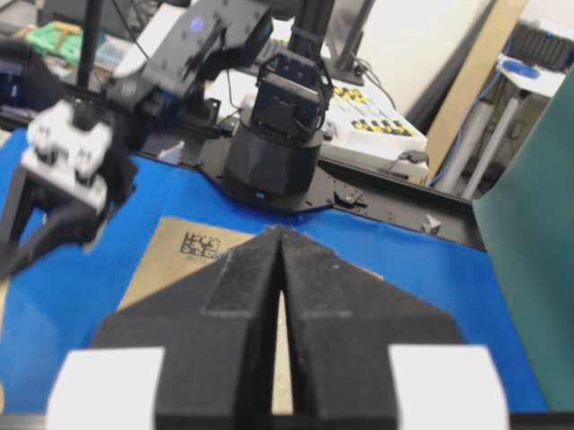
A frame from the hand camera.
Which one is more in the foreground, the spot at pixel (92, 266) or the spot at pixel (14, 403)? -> the spot at pixel (14, 403)
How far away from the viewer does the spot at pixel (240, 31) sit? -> 54.1 cm
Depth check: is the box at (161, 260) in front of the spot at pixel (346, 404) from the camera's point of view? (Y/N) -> N
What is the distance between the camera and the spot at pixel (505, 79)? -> 277.3 cm
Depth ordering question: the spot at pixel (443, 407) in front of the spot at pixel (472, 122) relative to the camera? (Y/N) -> Y
